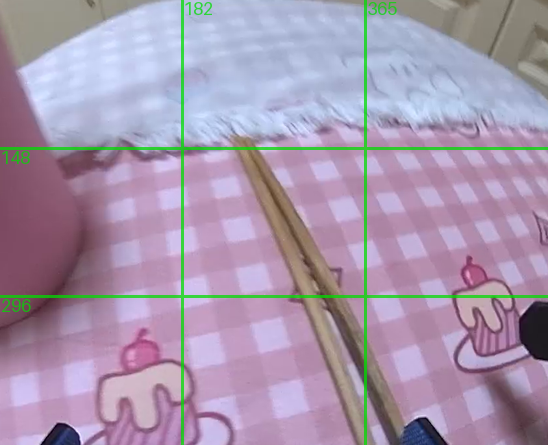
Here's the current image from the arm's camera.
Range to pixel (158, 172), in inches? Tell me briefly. About 7.3 inches.
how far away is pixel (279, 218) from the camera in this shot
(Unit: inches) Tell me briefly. Close to 6.7 inches.
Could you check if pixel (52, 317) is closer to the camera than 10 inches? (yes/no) yes
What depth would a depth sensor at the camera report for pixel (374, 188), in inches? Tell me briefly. Estimated at 7.4 inches.
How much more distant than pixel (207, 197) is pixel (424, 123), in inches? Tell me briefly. Estimated 1.8 inches.
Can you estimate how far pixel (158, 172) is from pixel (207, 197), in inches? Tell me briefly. About 1.2 inches.
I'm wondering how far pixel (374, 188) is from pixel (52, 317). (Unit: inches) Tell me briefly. Somewhere around 6.0 inches.
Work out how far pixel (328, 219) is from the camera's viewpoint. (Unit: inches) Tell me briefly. Looks like 6.9 inches.
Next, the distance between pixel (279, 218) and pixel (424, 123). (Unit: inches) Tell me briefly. Around 4.7 inches.
